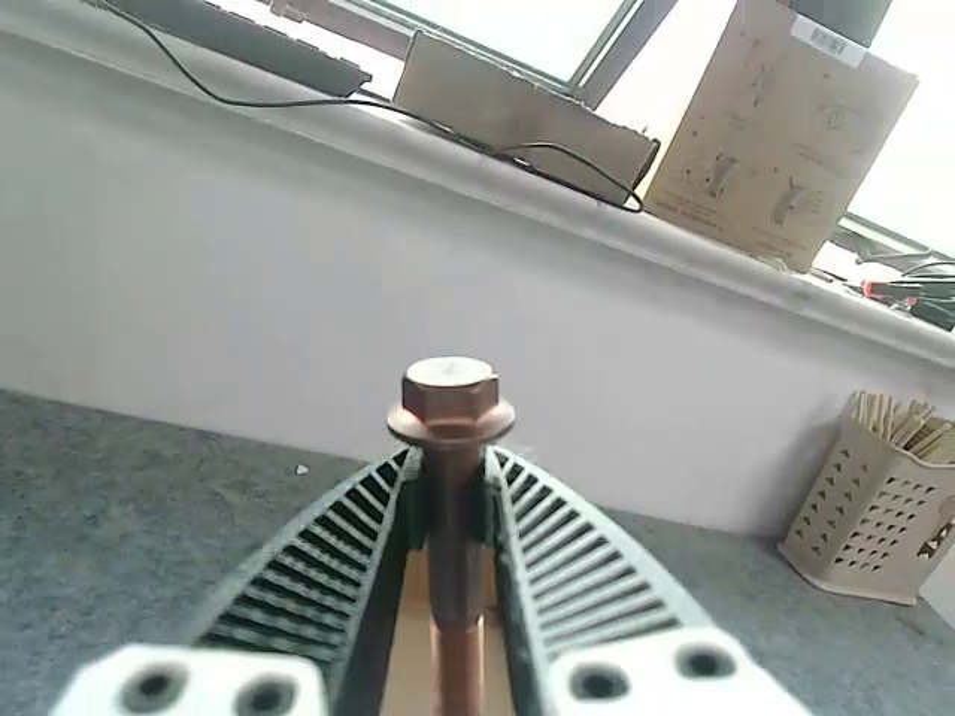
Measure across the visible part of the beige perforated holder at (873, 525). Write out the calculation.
True span ≈ 13.4 cm
Opposite edges: (840, 593), (911, 456)
Span in pixels = sqrt((911 - 840)^2 + (593 - 456)^2) = 154 px
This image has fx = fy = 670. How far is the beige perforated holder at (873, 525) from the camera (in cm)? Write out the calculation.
Depth = focal length * true span / span in pixels = 670 * 13.4 / 154 = 58.3 cm
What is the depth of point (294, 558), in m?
0.10
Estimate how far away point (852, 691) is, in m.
0.47
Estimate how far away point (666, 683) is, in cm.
7.1
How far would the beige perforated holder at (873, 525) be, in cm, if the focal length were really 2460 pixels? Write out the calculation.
Depth = focal length * true span / span in pixels = 2460 * 13.4 / 154 = 214.1 cm
